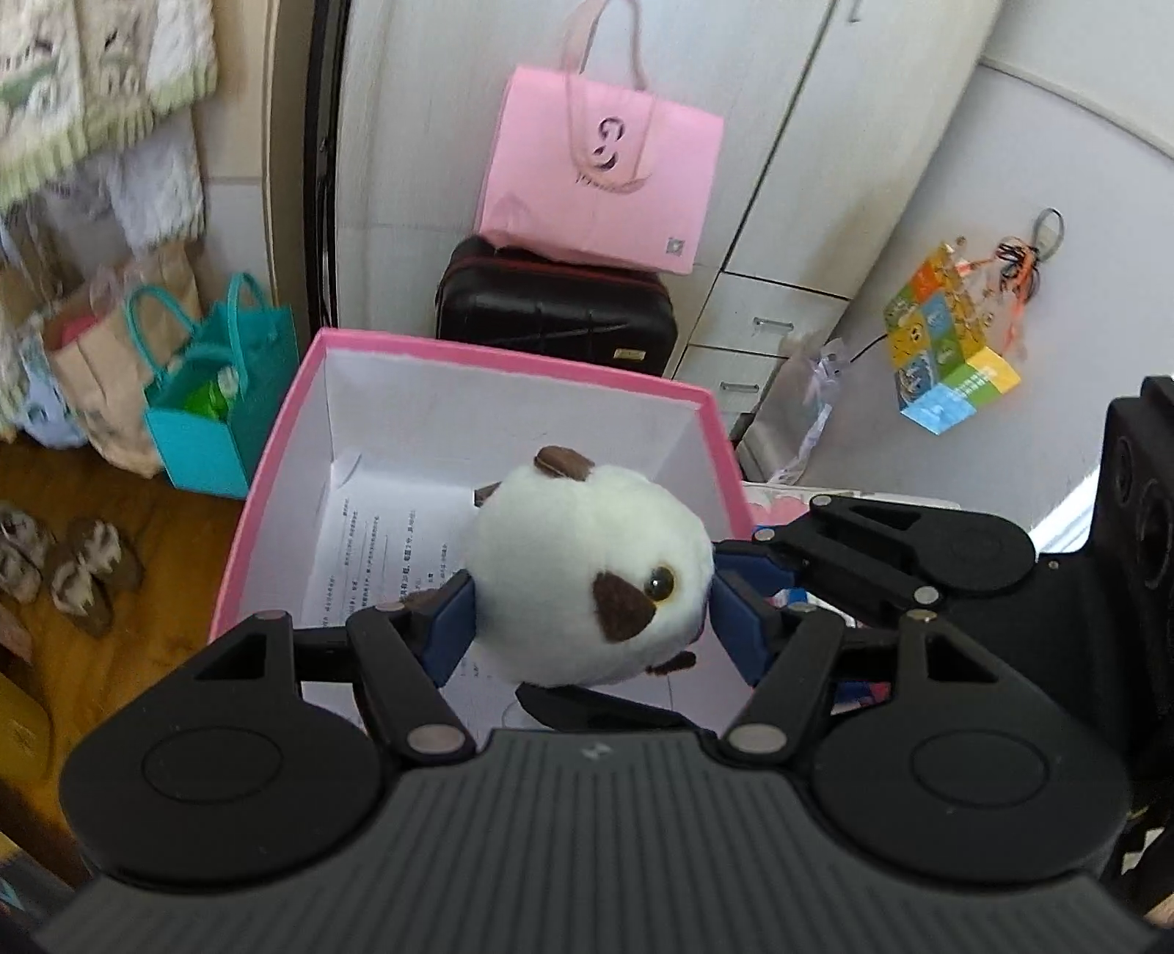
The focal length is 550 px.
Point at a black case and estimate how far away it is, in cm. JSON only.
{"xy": [515, 299], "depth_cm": 73.2}
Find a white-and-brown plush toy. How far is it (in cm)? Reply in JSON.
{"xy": [588, 568], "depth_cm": 11.7}
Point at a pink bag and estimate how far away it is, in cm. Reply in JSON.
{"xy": [601, 173], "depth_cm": 69.1}
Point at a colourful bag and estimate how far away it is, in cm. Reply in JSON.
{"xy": [205, 455], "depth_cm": 67.7}
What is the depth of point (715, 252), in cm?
95.6
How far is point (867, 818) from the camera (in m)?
0.043
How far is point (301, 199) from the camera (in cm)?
91.3
